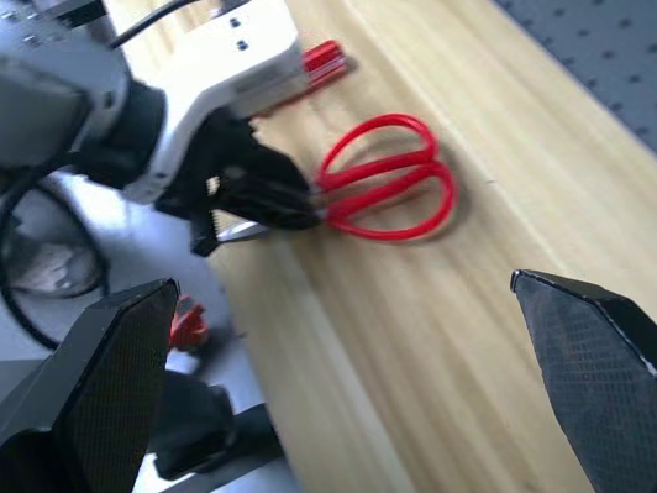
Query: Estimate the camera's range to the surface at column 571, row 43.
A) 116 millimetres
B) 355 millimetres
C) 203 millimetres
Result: B) 355 millimetres
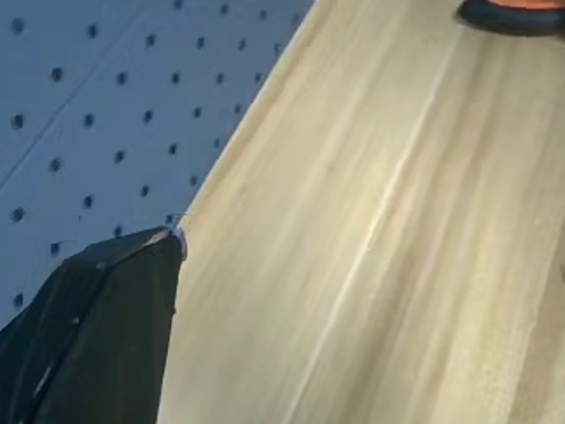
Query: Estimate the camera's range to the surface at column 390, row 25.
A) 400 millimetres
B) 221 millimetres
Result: A) 400 millimetres
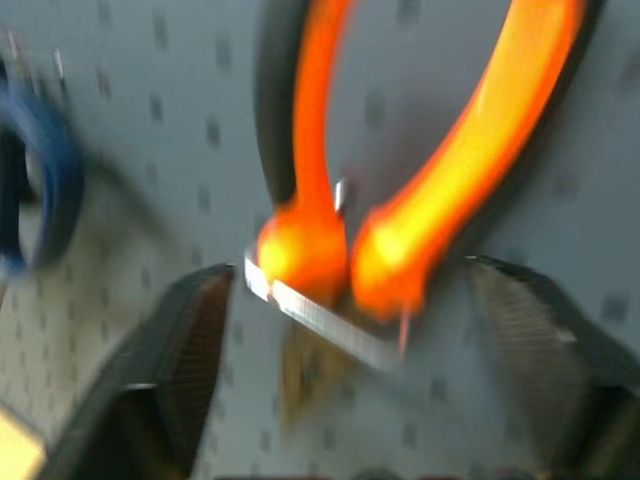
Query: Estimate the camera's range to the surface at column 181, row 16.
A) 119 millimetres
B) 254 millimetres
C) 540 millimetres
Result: A) 119 millimetres
